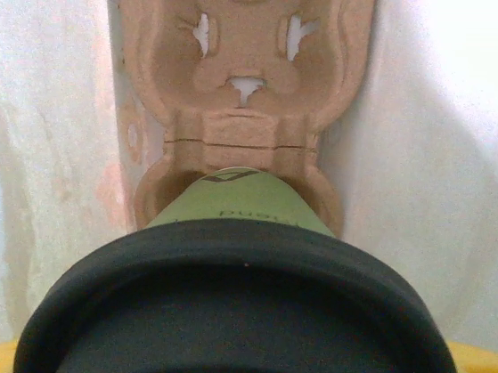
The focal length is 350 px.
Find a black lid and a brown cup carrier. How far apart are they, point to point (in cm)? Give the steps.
Black lid: at (230, 307), depth ≈ 5.3 cm
Brown cup carrier: at (157, 26), depth ≈ 14.1 cm
Difference across the image ≈ 9.6 cm
Depth difference = 14.1 - 5.3 = 8.8 cm
Total distance = √(difference across the image² + depth difference²) = √(9.6² + 8.8²) = 13.0 cm
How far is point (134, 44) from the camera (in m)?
0.142
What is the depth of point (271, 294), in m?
0.055
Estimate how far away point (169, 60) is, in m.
0.151
